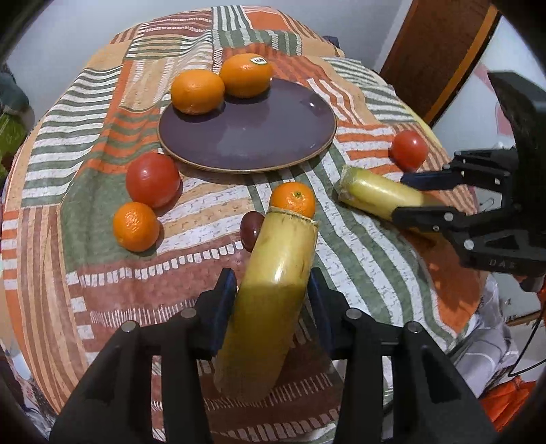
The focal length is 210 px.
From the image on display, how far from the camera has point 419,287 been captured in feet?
0.405

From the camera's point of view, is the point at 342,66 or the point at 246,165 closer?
the point at 246,165

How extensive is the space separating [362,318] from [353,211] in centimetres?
11.2

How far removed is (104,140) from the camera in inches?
6.43

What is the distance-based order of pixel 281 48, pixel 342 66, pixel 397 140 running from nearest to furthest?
pixel 397 140 → pixel 342 66 → pixel 281 48

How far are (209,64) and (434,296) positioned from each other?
0.410m

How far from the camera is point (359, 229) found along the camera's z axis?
0.157m

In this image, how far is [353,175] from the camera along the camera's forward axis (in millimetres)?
156

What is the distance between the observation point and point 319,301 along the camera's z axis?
0.085 meters

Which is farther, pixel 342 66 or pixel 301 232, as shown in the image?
pixel 342 66

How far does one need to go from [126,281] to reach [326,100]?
0.299 meters

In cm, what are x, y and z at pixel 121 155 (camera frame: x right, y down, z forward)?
(-16.6, -7.0, 17.7)

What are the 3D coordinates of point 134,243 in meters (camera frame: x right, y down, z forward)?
(-0.096, 0.015, 0.121)

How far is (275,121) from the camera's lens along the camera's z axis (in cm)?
21.3

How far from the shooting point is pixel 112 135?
0.173 meters

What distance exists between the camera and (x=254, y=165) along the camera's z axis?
0.165m

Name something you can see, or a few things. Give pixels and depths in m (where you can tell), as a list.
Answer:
- purple plate [273, 143]: 0.193 m
- patterned cloth [102, 136]
- wooden door [440, 57]
- dark plum [250, 226]: 0.135 m
